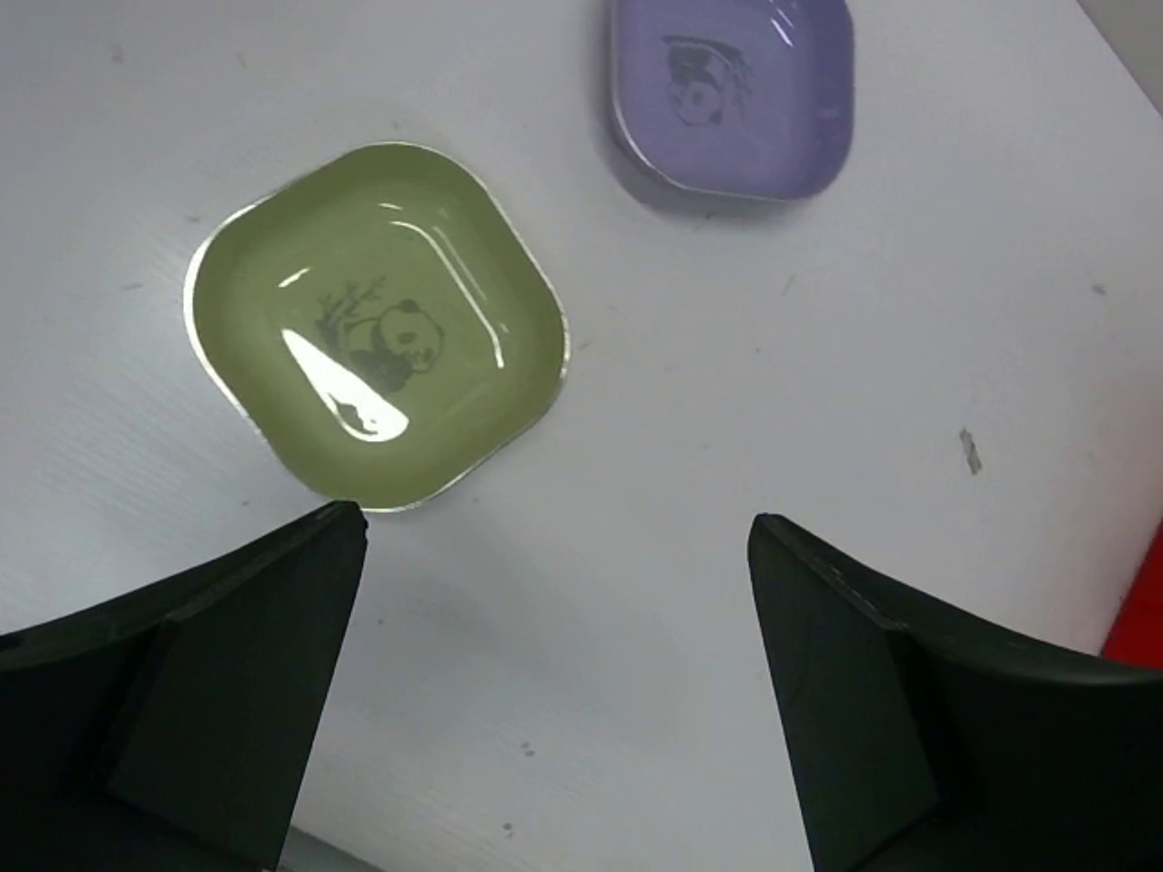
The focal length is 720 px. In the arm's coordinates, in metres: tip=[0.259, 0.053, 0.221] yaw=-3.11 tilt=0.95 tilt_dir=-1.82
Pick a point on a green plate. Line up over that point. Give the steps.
Green plate: at (373, 313)
Where the gripper would land: (424, 486)
Offset right in the image ≈ -0.021 m
Offset up in the image ≈ 0.081 m
Image right, in the arm's axes = (cos(yaw), sin(yaw)) = (cos(-3.11), sin(-3.11)) = (-1.000, -0.032)
Image up, in the arm's axes = (-sin(yaw), cos(yaw)) = (0.032, -1.000)
Move = offset right × image right + offset up × image up = -0.021 × (-1.000, -0.032) + 0.081 × (0.032, -1.000) = (0.024, -0.080) m
Target = tip + move = (0.259, 0.053) + (0.024, -0.080) = (0.283, -0.027) m
Length of the move = √(0.024² + (-0.080)²) = 0.084 m
Lined up already (within 0.02 m)? 0.084 ≥ 0.02, so no
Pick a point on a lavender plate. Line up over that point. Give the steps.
Lavender plate: at (733, 89)
Where the gripper would land: (424, 486)
Offset right in the image ≈ 0.171 m
Offset up in the image ≈ 0.221 m
Image right, in the arm's axes = (cos(yaw), sin(yaw)) = (cos(-3.11), sin(-3.11)) = (-1.000, -0.032)
Image up, in the arm's axes = (-sin(yaw), cos(yaw)) = (0.032, -1.000)
Move = offset right × image right + offset up × image up = 0.171 × (-1.000, -0.032) + 0.221 × (0.032, -1.000) = (-0.164, -0.226) m
Target = tip + move = (0.259, 0.053) + (-0.164, -0.226) = (0.095, -0.173) m
Length of the move = √((-0.164)² + (-0.226)²) = 0.279 m
Lined up already (within 0.02 m)? 0.279 ≥ 0.02, so no
